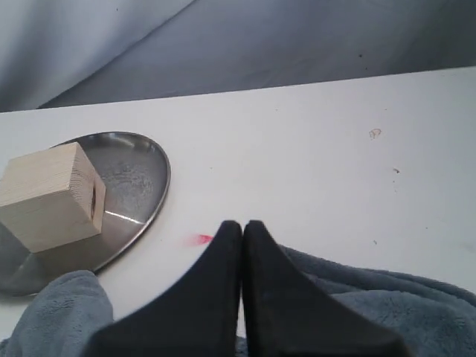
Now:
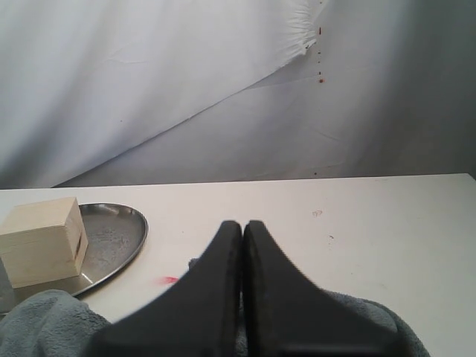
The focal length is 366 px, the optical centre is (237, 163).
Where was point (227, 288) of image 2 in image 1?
on the gripper
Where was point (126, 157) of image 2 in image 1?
[133, 54]
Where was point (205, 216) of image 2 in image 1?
[235, 143]
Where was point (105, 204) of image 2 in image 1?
[116, 134]
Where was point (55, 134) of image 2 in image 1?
[45, 33]
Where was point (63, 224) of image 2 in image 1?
[68, 187]
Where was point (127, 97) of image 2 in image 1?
out of view
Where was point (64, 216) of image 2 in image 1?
[67, 175]
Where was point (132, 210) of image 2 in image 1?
[150, 144]
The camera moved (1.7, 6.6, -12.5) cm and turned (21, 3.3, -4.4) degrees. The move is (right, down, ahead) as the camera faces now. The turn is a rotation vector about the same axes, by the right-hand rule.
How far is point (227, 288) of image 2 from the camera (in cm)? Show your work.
Match in image 1: it moves with the camera, so can't triangulate
Depth by eye ≈ 7.5 cm
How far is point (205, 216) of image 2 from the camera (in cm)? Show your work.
Match in image 1: (235, 143)
Lens distortion: small
Without the rotation = (235, 143) rotated by (-21, -3.3, 4.4) degrees = (209, 280)
Parallax in y = 280 − 216 = 64 px
Pixels from centre = 280 − 163 = 117 px
Depth = (focal length × move down − pixels from centre × move ahead) / parallax = (366 × 6.6 − 117 × (-12.5)) / 64 = (2415.6 − (-1462.5)) / 64 = 3878.1 / 64 = 60.6 cm
